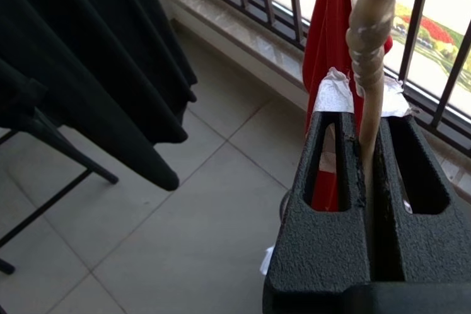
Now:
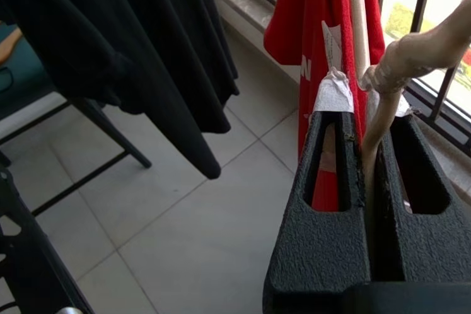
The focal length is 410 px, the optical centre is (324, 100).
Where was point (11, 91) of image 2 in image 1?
out of view
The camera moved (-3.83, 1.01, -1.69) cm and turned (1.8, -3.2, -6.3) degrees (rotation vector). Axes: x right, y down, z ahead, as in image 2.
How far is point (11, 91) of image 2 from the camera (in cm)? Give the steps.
Match in image 1: out of view, so can't triangulate
Depth by eye ~ 87.2 cm
